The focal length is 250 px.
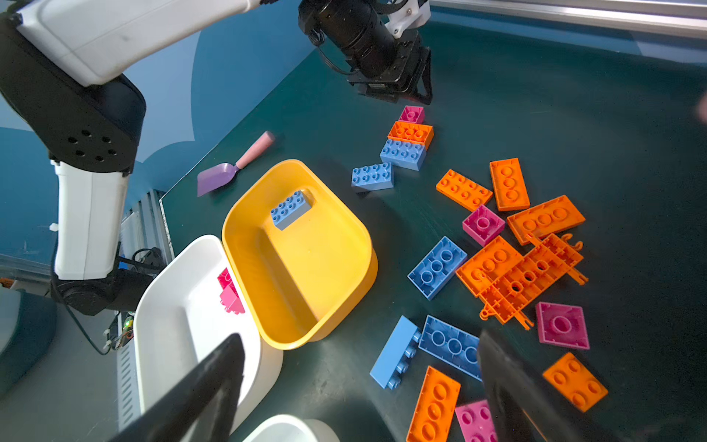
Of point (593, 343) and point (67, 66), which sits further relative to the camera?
point (593, 343)

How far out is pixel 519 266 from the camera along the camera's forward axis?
0.260 m

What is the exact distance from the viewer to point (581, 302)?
23.8cm

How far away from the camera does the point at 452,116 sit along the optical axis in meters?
0.397

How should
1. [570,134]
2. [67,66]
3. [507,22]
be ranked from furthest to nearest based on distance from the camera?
[507,22] > [570,134] > [67,66]

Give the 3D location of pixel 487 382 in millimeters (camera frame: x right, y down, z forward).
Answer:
(47, 59, 88)

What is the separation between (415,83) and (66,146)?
375 mm

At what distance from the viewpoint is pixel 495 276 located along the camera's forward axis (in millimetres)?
266

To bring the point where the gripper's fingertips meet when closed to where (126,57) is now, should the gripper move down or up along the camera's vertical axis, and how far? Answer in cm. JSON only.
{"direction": "up", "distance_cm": 17.1}

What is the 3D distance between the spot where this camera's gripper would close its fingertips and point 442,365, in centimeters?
21.4

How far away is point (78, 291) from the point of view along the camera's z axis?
0.358 m

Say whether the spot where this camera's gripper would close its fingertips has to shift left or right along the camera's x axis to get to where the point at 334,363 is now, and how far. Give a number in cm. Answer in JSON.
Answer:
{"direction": "left", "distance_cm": 2.4}

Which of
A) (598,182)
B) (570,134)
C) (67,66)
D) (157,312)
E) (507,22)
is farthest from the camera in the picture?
(507,22)

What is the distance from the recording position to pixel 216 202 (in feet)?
1.747

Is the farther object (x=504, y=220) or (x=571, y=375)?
(x=504, y=220)

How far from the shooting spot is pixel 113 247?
1.128ft

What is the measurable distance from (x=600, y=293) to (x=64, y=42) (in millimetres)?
502

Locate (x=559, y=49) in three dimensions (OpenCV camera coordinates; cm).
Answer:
(31.3, -22.0, 37.9)

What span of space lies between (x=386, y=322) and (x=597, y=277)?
0.215 m

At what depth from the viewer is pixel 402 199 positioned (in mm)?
363

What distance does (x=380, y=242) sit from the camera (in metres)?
0.345

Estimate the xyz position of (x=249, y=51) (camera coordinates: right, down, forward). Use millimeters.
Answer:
(-263, -355, 616)

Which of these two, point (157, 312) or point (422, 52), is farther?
point (157, 312)

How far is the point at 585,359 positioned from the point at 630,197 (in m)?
0.165

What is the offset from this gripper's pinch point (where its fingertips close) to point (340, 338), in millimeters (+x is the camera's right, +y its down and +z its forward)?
(-17, 105, 212)

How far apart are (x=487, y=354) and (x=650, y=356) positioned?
24.2 cm

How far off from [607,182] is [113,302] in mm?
701
